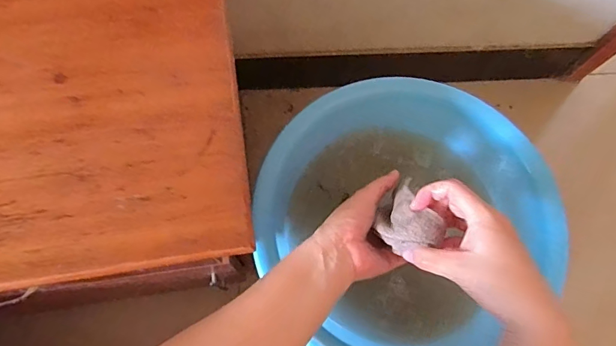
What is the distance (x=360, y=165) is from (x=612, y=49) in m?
0.682

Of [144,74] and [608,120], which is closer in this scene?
[144,74]

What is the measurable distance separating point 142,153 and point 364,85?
0.300 metres

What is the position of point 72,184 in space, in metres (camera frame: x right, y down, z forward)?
(-0.188, 0.009, 0.341)

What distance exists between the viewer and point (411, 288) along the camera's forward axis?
1.701 ft

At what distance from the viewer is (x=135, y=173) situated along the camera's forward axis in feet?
1.134

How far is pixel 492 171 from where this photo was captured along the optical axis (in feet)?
1.775

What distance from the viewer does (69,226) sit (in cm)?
33.1

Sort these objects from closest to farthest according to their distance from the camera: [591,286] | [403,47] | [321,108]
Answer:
[321,108] → [403,47] → [591,286]

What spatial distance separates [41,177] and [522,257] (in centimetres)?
39.0

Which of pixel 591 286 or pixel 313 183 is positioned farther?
pixel 591 286

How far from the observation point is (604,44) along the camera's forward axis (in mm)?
878

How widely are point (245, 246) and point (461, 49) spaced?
0.754 m

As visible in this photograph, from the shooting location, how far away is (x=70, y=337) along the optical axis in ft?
2.712

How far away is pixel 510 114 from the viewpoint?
100.7cm

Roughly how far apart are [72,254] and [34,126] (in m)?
0.116

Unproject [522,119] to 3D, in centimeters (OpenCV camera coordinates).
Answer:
(50.3, -12.8, 100.2)

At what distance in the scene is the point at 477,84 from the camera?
1021 millimetres

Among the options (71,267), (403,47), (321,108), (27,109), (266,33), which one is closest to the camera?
(71,267)

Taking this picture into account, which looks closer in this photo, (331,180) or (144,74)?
(144,74)

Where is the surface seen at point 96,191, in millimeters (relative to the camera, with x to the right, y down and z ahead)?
(-169, 15, 339)

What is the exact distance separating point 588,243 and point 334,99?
84.6 cm

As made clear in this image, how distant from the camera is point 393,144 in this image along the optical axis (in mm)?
577
